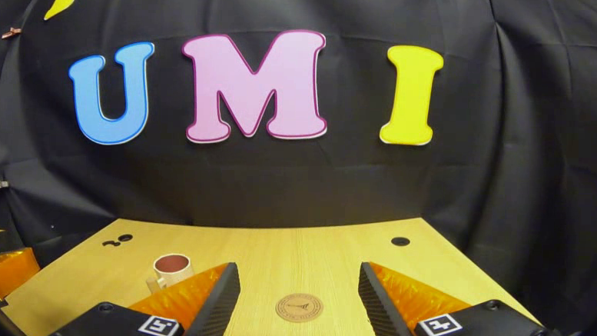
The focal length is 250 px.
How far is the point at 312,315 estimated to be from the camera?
391 mm

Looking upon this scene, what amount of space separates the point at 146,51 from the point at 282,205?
635mm

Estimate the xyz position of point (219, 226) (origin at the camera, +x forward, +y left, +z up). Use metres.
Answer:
(0.744, 0.252, -0.214)

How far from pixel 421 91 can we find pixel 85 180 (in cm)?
110.4

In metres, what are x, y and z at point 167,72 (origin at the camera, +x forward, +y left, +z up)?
(0.533, 0.343, 0.277)

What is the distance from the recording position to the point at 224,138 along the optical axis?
1.993ft

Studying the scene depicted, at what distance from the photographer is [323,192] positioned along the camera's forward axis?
27.65 inches

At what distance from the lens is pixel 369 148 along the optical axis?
0.655 metres

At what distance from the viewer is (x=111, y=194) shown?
2.185 ft

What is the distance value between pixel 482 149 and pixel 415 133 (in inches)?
11.17

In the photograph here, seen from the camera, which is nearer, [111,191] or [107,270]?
[107,270]

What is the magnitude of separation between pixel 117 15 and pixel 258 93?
549mm

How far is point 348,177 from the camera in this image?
0.685m

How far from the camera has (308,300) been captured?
0.438 meters

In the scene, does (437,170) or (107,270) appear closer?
(107,270)

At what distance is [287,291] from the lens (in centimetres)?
46.6

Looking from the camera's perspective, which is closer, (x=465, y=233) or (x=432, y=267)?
(x=432, y=267)

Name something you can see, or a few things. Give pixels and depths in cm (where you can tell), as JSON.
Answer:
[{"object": "cup", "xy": [171, 269]}, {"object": "coaster", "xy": [299, 307], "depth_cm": 41.8}]
